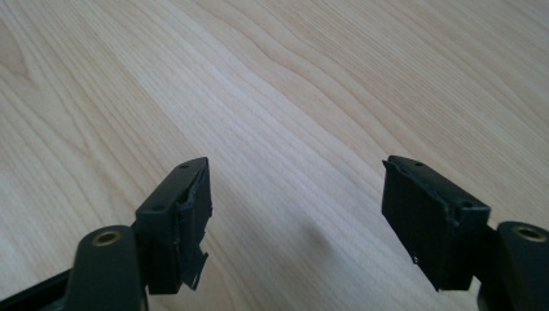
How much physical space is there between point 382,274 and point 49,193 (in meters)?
0.145

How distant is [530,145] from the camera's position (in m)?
0.178

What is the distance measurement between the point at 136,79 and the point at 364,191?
5.07 inches

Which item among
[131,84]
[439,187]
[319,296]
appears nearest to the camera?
[439,187]

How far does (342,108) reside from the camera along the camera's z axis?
0.529ft

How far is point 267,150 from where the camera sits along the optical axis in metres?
0.140

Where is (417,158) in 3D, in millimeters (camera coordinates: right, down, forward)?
(81, 1, 157)

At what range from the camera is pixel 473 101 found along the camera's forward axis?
185 mm

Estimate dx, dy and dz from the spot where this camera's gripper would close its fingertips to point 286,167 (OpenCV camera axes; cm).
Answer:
(-0.2, -0.3, 2.6)

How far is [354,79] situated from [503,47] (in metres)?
0.143

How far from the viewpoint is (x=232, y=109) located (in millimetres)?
146

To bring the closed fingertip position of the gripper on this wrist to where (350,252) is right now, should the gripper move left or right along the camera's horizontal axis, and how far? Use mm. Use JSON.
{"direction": "right", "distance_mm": 26}

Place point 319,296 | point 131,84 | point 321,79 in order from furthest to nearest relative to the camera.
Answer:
point 321,79
point 131,84
point 319,296

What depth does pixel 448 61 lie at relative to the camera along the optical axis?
0.648 ft

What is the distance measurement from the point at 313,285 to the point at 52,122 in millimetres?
136

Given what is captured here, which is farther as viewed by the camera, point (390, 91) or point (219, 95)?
point (390, 91)

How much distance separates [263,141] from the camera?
14.2 cm

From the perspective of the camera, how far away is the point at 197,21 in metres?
0.168

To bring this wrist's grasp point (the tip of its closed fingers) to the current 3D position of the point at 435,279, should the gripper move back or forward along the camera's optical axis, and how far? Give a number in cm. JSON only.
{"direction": "back", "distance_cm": 3.9}

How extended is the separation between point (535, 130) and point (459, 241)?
0.587 ft

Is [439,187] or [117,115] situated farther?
[117,115]

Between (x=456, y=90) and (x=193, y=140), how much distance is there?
0.173 meters

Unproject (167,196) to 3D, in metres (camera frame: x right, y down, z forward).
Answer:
(-0.027, 0.010, 0.071)

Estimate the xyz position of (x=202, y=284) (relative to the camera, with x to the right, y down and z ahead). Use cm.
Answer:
(-2.8, 5.0, 11.0)

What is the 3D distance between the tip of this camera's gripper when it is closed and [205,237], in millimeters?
46

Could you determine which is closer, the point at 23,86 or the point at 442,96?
the point at 23,86

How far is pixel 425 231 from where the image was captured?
0.076 metres
